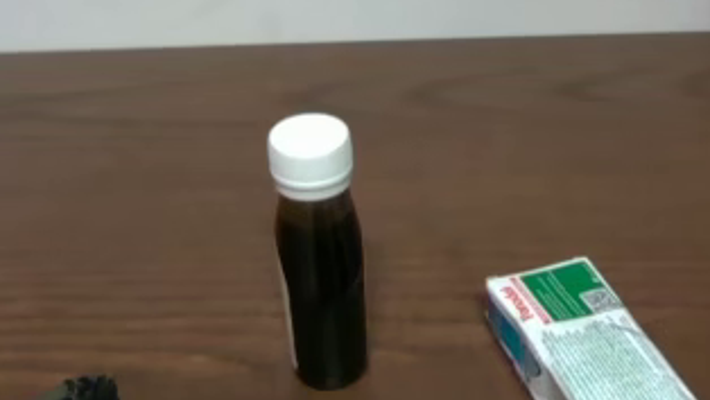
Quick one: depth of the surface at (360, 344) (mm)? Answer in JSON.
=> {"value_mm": 313}
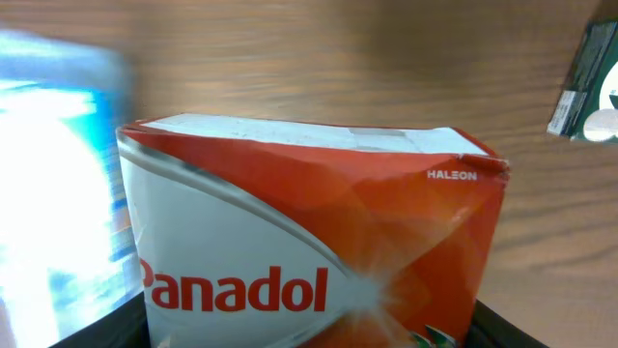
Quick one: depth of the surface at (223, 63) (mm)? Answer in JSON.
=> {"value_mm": 211}
